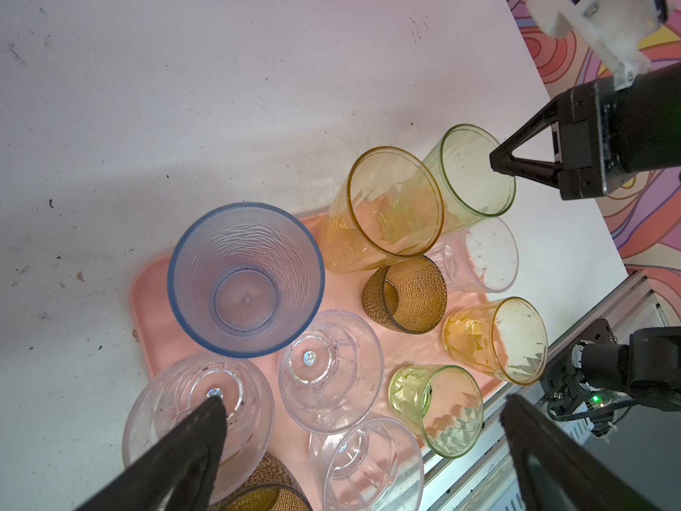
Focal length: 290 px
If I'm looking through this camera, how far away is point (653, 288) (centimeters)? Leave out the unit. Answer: 54.6
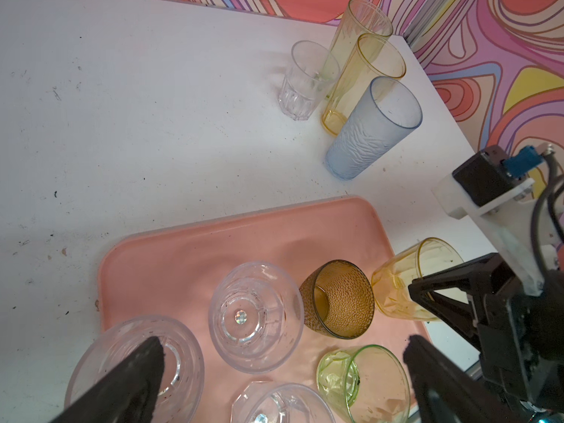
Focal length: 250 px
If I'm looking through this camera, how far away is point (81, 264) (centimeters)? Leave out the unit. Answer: 26.5
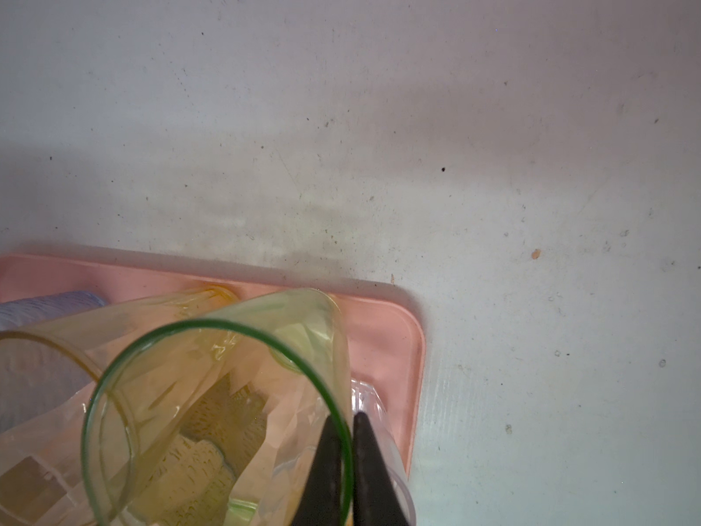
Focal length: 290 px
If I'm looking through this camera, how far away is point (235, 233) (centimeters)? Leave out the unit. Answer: 24.0
